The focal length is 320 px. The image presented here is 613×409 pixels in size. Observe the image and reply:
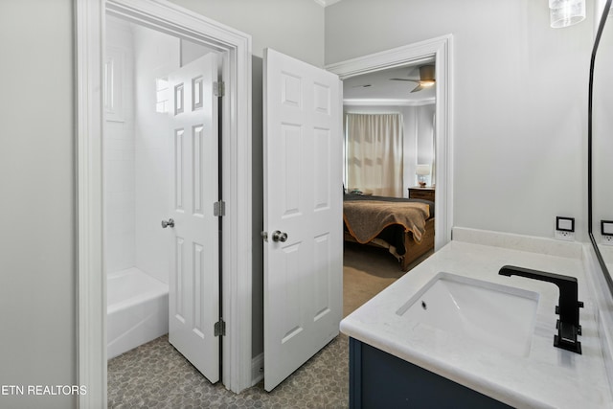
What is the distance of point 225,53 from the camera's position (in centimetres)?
180

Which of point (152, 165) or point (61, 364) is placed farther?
point (152, 165)

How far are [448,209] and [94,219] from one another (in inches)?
69.4

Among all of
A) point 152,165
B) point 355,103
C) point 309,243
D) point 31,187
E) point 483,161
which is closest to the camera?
point 31,187

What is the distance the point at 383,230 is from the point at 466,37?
9.46 feet

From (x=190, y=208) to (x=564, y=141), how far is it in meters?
2.08

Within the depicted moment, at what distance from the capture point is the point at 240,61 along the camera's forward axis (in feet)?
5.83

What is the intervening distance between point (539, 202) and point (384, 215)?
103 inches

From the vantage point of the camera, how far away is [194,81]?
6.61 feet

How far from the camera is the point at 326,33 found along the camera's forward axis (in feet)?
7.91

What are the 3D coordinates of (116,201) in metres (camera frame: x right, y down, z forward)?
(-1.80, -0.03, 3.07)

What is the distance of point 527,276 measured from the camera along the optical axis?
86 cm

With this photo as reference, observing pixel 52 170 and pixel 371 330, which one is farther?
pixel 52 170

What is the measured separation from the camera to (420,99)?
7.17 m

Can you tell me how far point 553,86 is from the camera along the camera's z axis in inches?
61.0

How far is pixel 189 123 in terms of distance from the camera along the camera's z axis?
6.82 feet

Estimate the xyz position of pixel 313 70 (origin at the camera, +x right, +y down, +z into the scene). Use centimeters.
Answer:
(5, -85, 207)

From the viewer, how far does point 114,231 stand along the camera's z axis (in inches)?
122

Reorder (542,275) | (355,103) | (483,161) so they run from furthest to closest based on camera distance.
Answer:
(355,103), (483,161), (542,275)

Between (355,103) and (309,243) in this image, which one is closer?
(309,243)

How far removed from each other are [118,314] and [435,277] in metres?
2.09

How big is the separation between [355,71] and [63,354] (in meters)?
2.20

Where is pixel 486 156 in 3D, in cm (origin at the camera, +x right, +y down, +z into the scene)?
(97, -26, 175)
